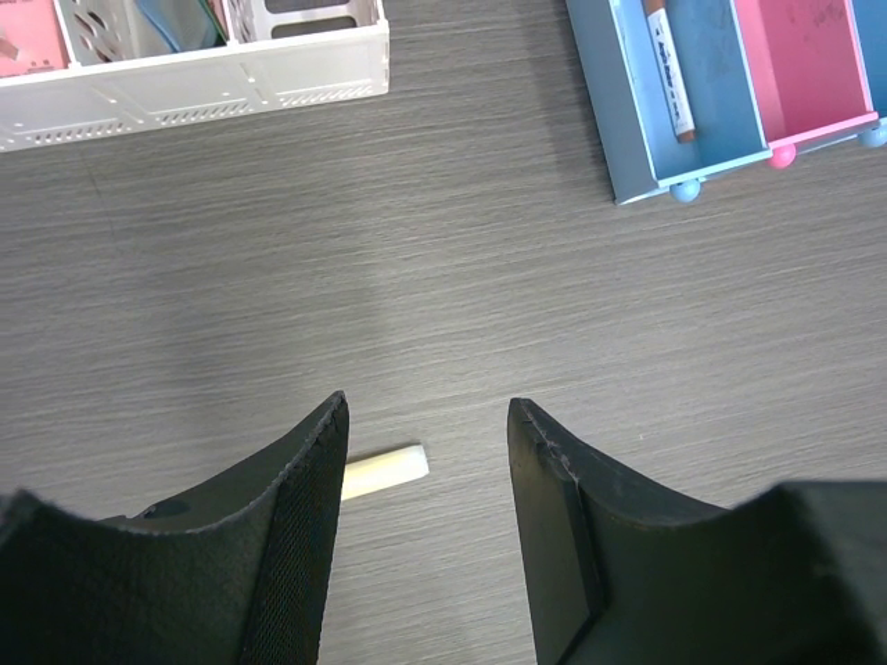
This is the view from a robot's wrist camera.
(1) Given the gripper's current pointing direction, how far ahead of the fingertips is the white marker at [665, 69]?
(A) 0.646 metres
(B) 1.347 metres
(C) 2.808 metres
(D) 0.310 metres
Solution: D
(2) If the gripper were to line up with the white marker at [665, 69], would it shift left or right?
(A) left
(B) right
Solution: B
